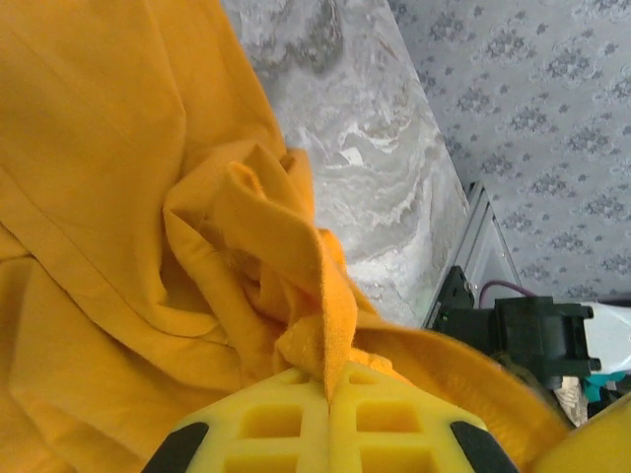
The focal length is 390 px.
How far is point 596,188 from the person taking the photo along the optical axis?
0.584 metres

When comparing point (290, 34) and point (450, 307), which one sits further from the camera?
point (450, 307)

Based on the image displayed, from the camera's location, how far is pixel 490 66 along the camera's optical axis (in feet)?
1.836

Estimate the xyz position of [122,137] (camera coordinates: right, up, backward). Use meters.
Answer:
(-0.104, 0.053, -0.202)

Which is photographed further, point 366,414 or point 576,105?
point 576,105

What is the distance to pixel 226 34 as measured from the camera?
0.905 feet

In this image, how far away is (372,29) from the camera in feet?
1.493

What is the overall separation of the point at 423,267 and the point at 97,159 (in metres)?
0.367

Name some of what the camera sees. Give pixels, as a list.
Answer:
- cloth (320,296)

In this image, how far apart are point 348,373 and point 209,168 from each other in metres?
0.156

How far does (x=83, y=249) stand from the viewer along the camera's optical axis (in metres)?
0.177

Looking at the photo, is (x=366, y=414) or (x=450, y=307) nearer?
(x=366, y=414)

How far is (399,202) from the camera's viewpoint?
442 mm

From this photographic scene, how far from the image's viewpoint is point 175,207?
192mm

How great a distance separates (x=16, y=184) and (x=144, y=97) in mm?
79

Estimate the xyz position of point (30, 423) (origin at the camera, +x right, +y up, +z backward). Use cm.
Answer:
(-11.5, -7.4, -15.2)

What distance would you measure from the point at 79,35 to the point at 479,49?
52.9 cm

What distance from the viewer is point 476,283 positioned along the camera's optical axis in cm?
57.5
